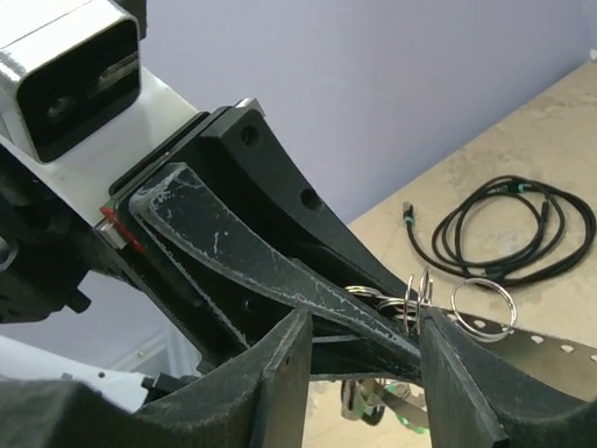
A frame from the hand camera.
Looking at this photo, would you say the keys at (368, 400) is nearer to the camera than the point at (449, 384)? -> No
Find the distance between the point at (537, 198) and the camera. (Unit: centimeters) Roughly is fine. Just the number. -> 61
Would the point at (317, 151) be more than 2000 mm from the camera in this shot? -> No
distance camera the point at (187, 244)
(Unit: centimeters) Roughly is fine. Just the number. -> 17
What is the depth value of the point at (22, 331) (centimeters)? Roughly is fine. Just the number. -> 74
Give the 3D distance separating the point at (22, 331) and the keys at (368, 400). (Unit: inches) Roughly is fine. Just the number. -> 25
